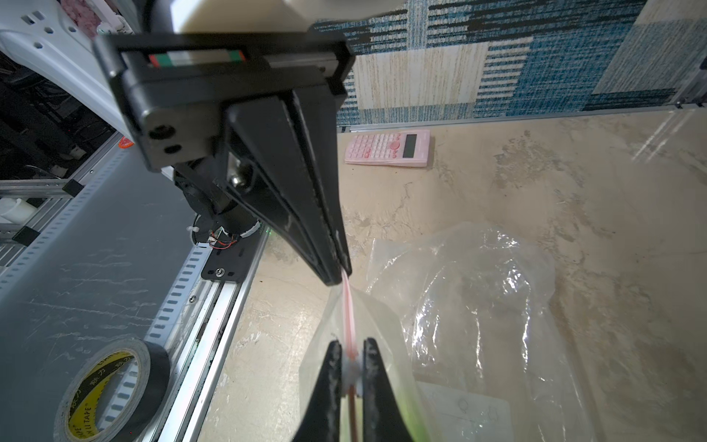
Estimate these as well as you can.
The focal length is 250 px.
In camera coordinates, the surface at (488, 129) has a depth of 46.4 centimeters.
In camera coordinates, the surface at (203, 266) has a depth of 39.7 centimeters.
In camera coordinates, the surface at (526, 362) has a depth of 25.8 centimeters.
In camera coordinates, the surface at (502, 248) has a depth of 33.1 centimeters.
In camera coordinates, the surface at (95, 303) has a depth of 38.9 centimeters.
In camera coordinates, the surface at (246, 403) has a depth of 28.3 centimeters.
